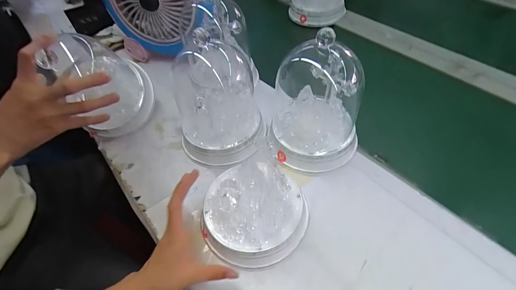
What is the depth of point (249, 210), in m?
0.39
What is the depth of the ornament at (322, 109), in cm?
45.0
